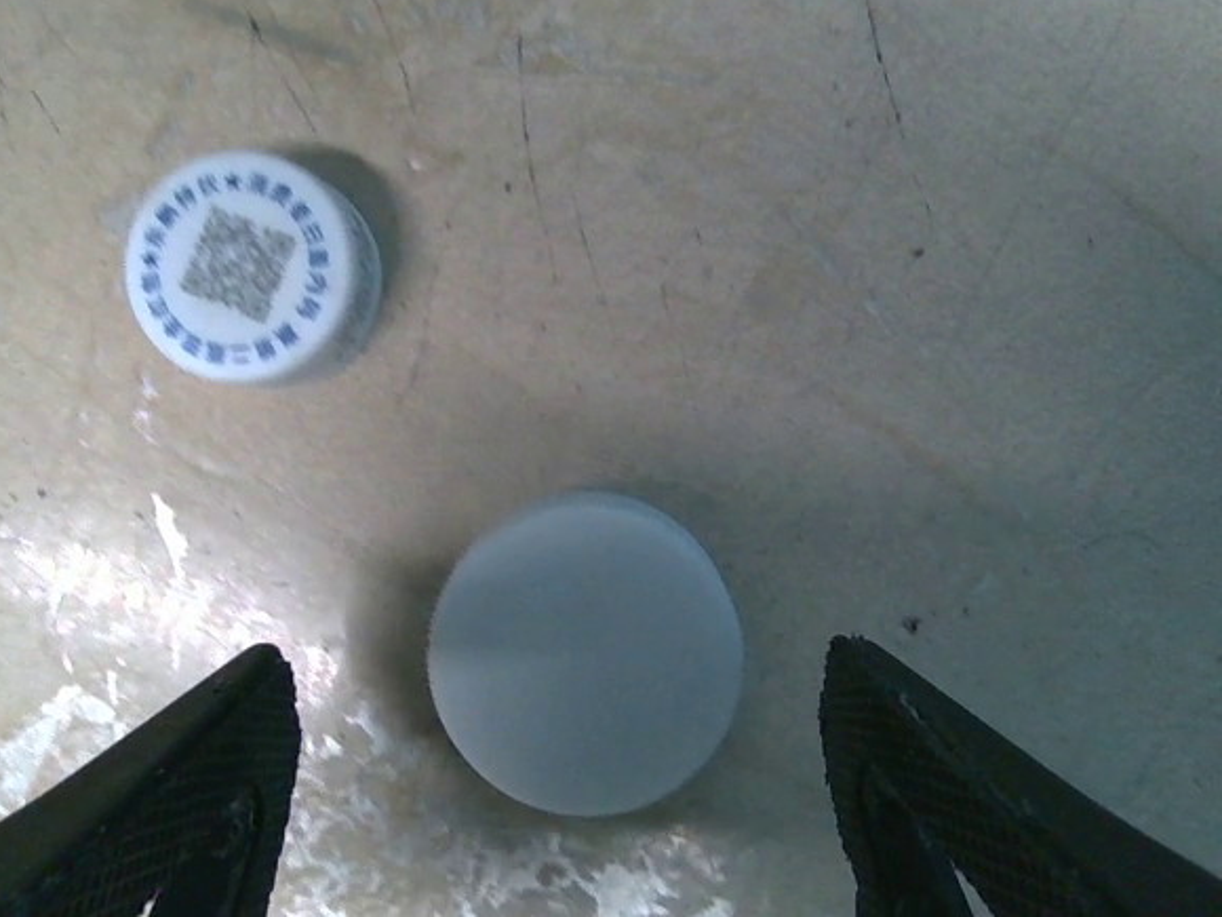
To push the printed cap at (251,268) toward the plain white cap at (586,652), which side of the printed cap at (251,268) does my hand go on, left or right, from the camera's view?
=> Left.
Which would a vertical shutter slit moving right-to-left across the frame expose last, the printed cap at (251,268) or the plain white cap at (586,652)?
=> The printed cap.
